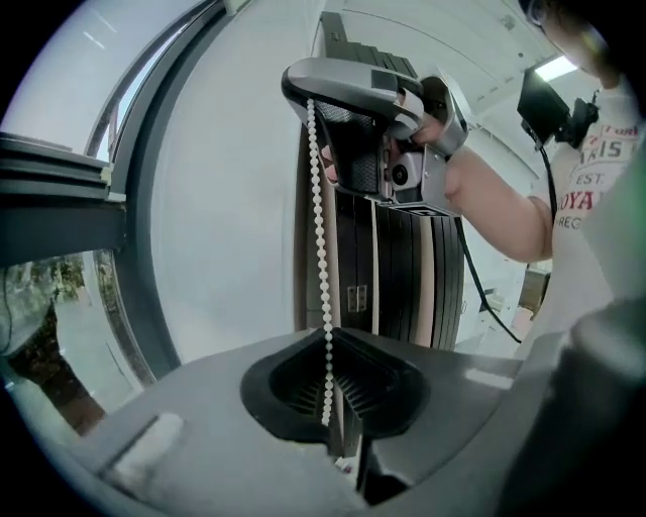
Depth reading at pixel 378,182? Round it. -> 14 cm.
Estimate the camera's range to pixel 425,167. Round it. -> 10 cm.
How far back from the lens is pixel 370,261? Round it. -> 25 cm.
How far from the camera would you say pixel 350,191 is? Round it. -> 14 cm.
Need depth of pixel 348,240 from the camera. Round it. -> 25 cm.
